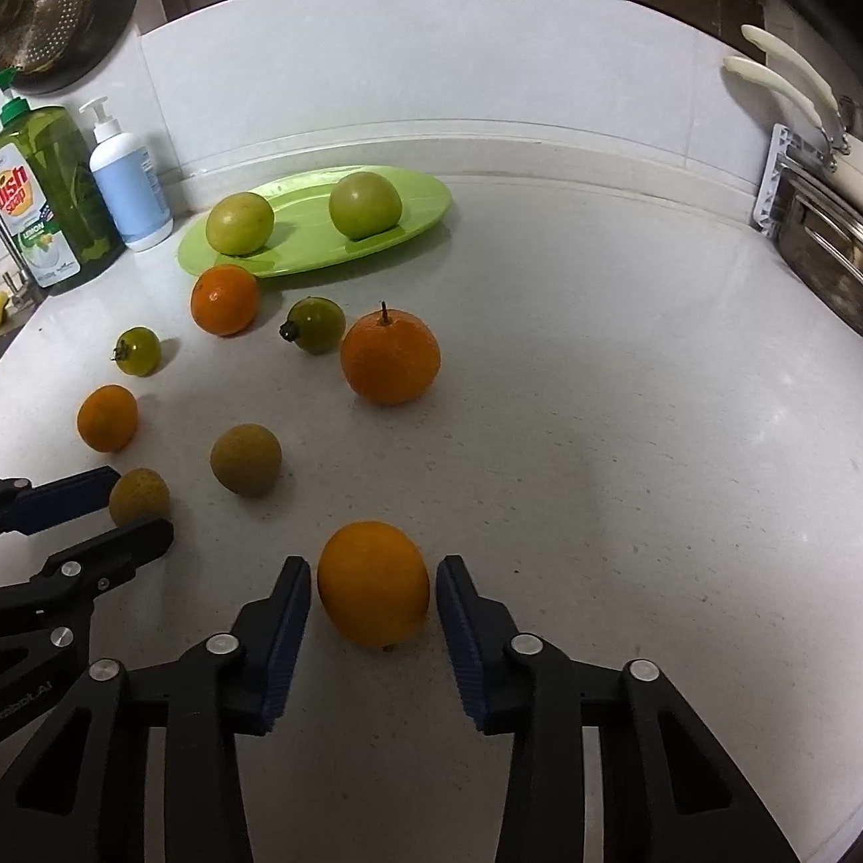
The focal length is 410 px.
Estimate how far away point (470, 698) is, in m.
0.073
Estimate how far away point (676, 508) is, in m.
0.132
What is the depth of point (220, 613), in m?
0.133
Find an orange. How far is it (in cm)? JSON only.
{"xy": [372, 583], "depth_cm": 10.3}
